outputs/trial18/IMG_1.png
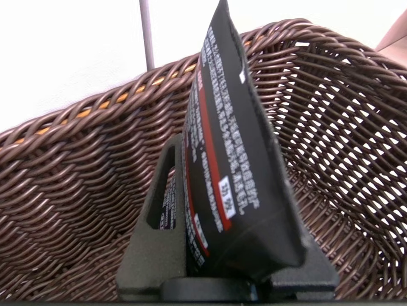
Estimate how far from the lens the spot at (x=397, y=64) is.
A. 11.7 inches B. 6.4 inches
B
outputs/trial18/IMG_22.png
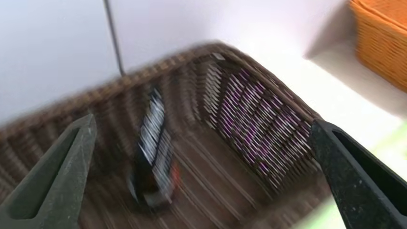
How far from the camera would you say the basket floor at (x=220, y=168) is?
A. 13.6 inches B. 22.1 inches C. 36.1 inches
A
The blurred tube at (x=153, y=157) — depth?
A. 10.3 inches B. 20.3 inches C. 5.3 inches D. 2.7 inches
A
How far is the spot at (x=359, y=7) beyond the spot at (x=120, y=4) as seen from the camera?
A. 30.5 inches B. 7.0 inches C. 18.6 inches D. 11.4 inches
B
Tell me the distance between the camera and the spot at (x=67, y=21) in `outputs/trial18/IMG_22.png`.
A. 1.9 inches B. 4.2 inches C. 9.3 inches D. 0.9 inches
C
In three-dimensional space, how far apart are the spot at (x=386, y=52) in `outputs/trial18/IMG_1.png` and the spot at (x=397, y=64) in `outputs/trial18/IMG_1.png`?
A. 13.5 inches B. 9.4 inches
B
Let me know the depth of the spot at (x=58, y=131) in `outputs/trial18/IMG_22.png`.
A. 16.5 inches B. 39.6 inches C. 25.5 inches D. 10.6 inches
D
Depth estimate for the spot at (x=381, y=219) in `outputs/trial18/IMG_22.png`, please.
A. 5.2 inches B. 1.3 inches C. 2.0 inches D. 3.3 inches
D
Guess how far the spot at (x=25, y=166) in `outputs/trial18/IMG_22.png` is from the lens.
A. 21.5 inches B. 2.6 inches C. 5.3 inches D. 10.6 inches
D
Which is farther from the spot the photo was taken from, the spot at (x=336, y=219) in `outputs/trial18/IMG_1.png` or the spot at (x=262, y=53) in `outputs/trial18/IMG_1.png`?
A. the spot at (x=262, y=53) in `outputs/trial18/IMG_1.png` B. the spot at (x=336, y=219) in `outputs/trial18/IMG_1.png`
B
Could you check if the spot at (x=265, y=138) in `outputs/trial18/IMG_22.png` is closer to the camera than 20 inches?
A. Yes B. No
A
